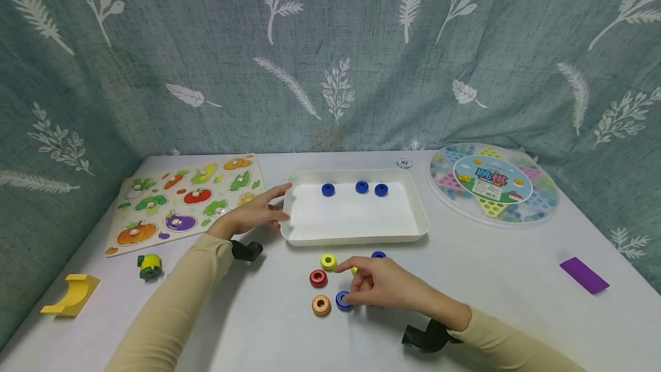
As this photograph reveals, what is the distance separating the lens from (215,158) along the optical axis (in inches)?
25.12

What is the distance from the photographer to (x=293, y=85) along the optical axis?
1.784 ft

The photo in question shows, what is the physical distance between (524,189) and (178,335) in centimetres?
66.7

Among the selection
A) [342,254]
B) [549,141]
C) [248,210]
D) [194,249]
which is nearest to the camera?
[194,249]

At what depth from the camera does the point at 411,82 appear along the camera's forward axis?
56.5 cm

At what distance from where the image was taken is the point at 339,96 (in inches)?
22.33

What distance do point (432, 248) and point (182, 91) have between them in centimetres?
62.4

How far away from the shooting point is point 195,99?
21.83 inches

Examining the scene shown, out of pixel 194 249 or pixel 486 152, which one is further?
pixel 486 152

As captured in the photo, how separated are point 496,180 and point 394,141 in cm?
25.8

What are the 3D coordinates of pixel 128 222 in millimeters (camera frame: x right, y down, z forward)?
(-414, 80, 492)

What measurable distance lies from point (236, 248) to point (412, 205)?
0.354m

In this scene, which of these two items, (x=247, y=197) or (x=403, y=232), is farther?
(x=247, y=197)

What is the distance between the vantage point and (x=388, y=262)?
329mm

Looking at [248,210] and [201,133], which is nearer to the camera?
[248,210]

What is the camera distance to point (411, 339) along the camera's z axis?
0.315 m

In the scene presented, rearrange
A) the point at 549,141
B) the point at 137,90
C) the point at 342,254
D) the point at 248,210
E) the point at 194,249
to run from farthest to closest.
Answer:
the point at 549,141, the point at 137,90, the point at 342,254, the point at 248,210, the point at 194,249

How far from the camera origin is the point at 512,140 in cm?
67.4

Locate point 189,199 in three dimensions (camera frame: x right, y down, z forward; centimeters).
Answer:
(-31.8, 3.1, 53.3)

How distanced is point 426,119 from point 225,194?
1.706ft

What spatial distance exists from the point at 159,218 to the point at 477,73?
754 mm

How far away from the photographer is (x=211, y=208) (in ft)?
1.691

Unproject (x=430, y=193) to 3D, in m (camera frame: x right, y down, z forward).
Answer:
(0.201, 0.017, 0.552)
